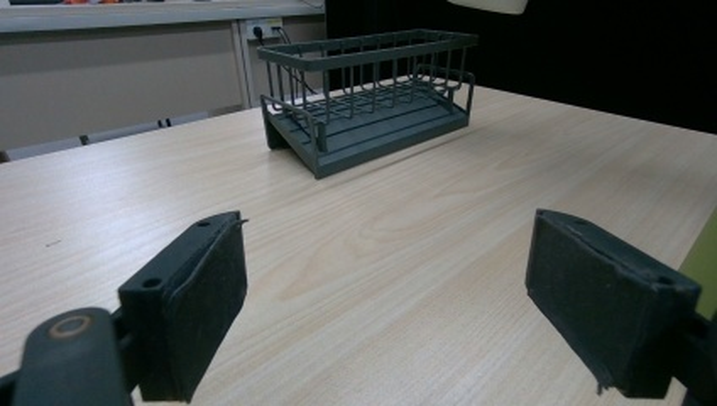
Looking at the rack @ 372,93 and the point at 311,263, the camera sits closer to the point at 311,263.
